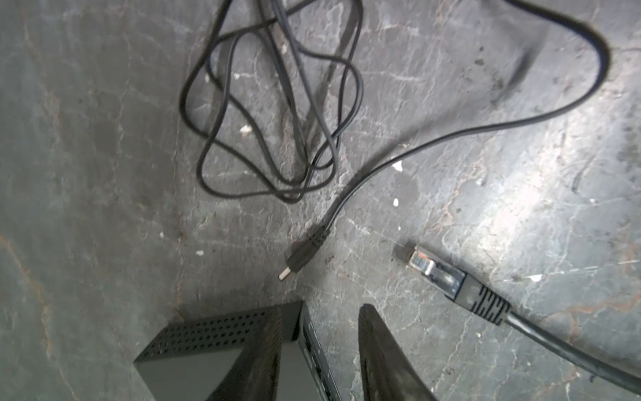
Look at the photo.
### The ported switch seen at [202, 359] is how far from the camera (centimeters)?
The camera is 12.4 centimetres from the ported switch seen at [202, 359].

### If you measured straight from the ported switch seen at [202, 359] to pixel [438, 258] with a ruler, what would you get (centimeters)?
~12.5 centimetres

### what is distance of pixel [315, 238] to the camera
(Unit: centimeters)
It's 11.9 centimetres away.

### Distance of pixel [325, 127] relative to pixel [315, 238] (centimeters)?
About 5.1 centimetres, straight-line.

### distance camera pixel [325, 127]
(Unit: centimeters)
The depth is 9.9 centimetres.

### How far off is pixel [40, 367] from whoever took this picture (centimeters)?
Roughly 20.5 centimetres from the viewpoint.

